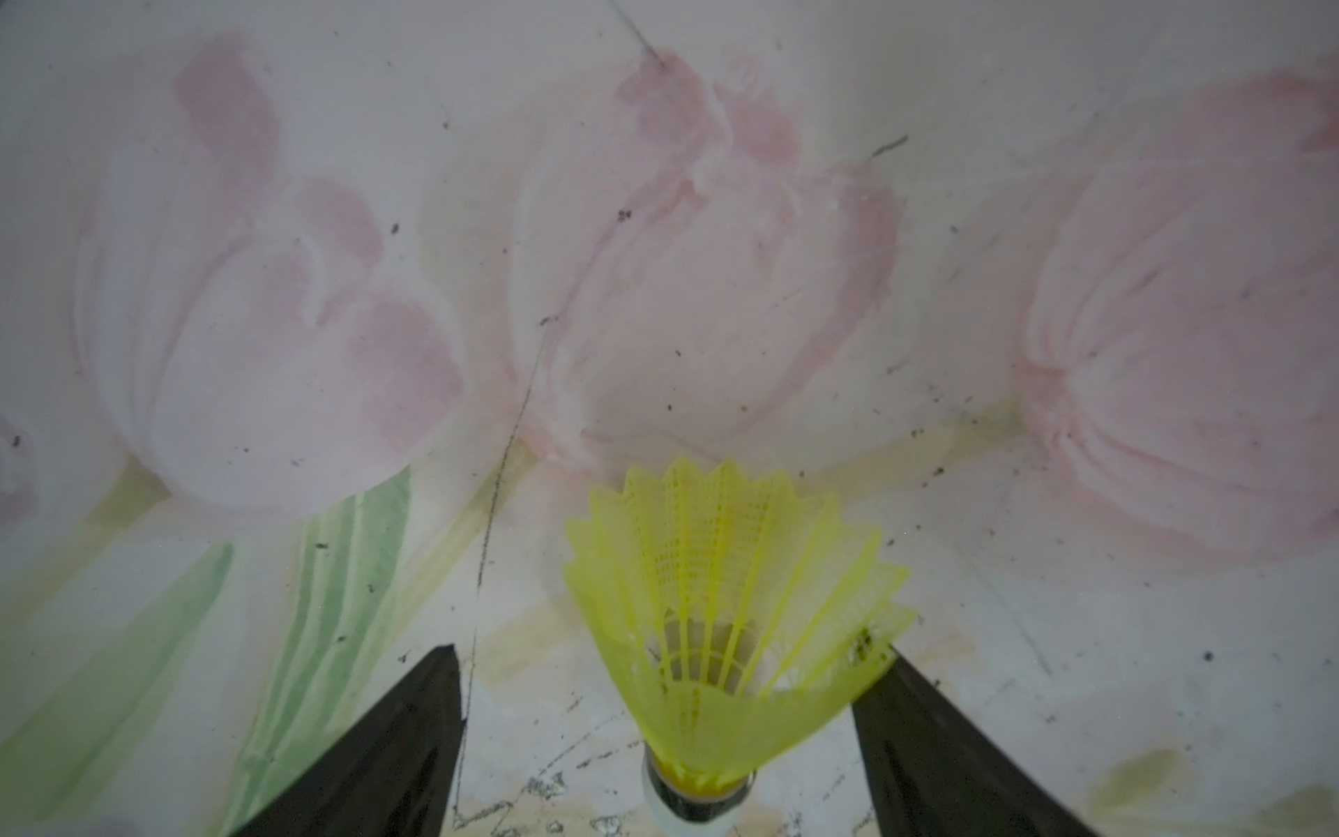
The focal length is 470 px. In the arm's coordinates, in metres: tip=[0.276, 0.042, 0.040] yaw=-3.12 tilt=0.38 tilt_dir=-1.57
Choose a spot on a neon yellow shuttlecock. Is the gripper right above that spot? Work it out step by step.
Neon yellow shuttlecock: at (746, 617)
Where the gripper would land: (658, 601)
Error right in the picture ≈ 0.023 m
Error up in the picture ≈ -0.003 m
Picture right, in the arm's axes = (cos(yaw), sin(yaw)) = (cos(-3.12), sin(-3.12)) = (-1.000, -0.022)
Picture up, in the arm's axes = (-sin(yaw), cos(yaw)) = (0.022, -1.000)
Move = error right × picture right + error up × picture up = 0.023 × (-1.000, -0.022) + (-0.003) × (0.022, -1.000) = (-0.023, 0.002) m
Target = tip + move = (0.276, 0.042) + (-0.023, 0.002) = (0.253, 0.044) m
Length of the move = √((-0.023)² + 0.002²) = 0.023 m
Lined up (within 0.02 m)? 0.023 ≥ 0.02, so no
